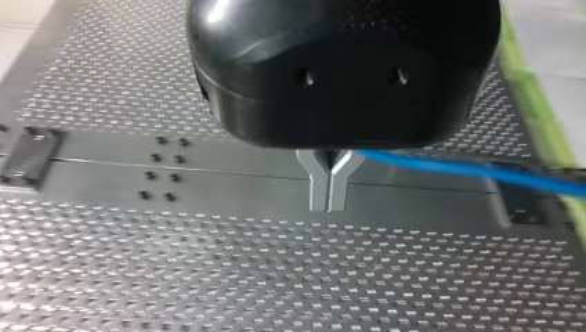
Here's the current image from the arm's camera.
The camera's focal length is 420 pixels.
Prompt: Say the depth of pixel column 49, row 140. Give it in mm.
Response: 552 millimeters.

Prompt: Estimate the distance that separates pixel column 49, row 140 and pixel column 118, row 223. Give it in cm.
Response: 16.8 centimeters.

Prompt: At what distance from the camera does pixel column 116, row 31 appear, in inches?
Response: 27.9 inches.

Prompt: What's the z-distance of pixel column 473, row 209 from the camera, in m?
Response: 0.535 meters.

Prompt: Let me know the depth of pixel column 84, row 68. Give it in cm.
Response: 64.7 centimeters.

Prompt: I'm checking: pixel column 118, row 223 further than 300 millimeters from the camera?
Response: Yes.

